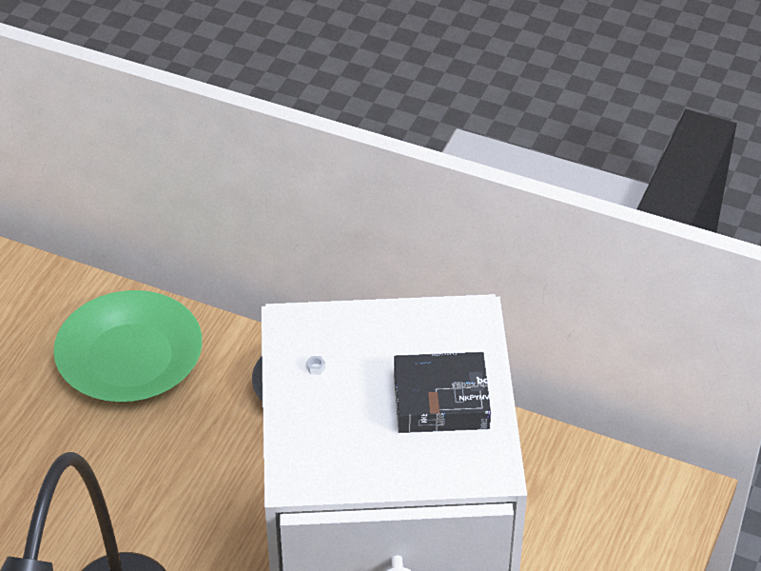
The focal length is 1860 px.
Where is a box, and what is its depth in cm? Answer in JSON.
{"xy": [441, 392], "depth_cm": 168.2}
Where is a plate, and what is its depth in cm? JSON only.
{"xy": [127, 345], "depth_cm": 228.7}
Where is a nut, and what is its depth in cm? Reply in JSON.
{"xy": [315, 369], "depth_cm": 172.5}
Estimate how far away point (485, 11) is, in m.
4.231
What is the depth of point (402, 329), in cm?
176.9
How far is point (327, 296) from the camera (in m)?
2.301
